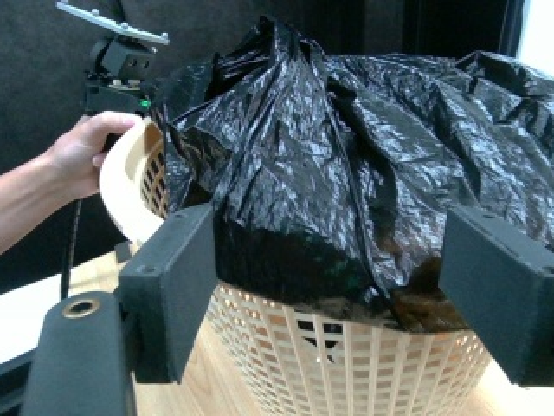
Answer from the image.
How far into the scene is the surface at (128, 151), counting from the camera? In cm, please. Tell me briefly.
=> Estimated at 23.7 cm.
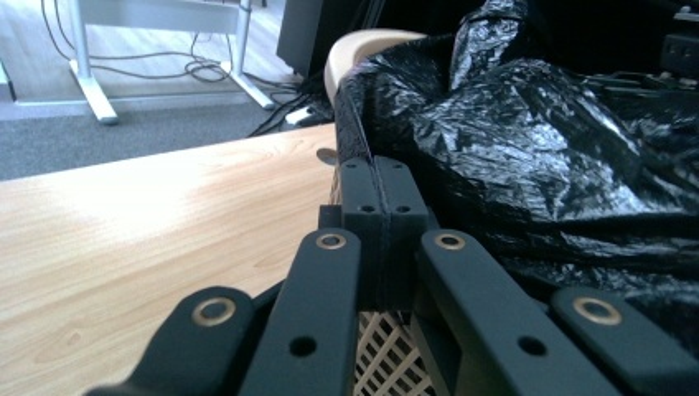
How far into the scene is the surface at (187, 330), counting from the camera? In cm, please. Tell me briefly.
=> Estimated at 5.6 cm.
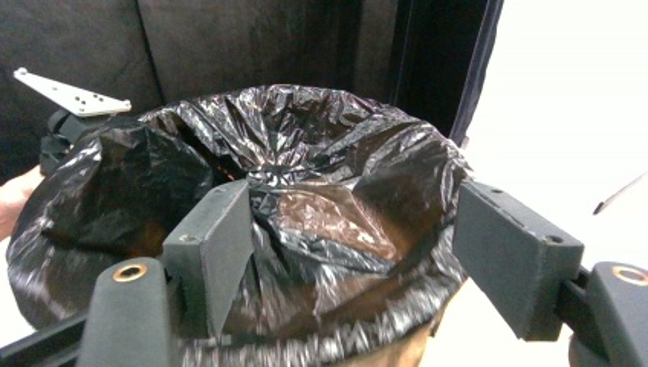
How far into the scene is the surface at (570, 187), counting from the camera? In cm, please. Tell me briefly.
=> Estimated at 161.4 cm.
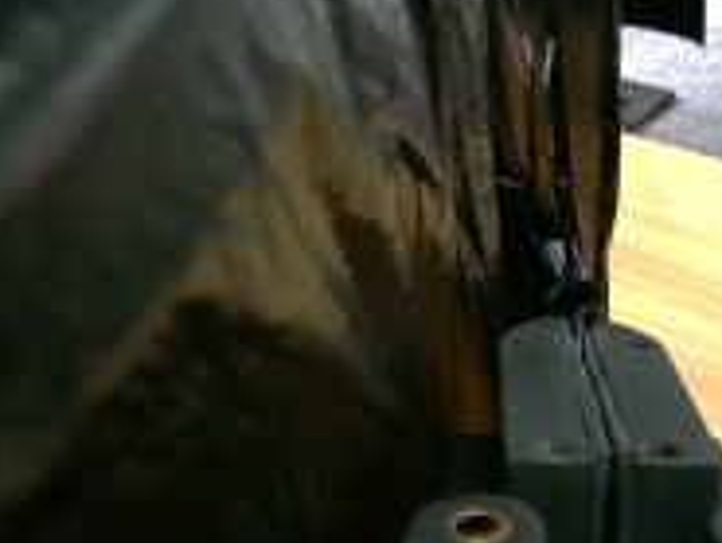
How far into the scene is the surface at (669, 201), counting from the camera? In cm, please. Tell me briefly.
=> Estimated at 40.2 cm.
